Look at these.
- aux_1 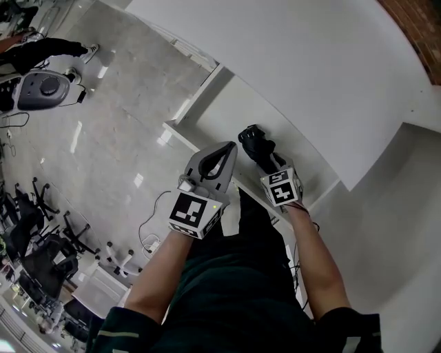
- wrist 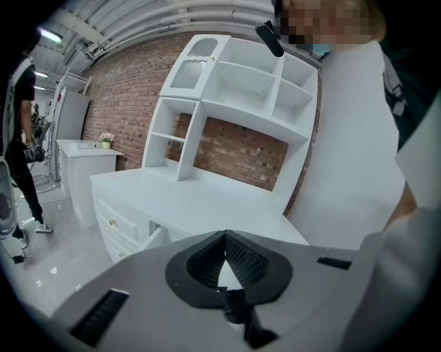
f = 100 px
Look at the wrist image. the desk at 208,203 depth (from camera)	48 centimetres
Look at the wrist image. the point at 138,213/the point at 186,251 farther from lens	the point at 138,213
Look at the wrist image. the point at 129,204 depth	28 centimetres
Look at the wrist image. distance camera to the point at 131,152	92 centimetres
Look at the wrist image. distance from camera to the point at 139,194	35 centimetres
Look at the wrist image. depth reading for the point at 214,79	57 centimetres
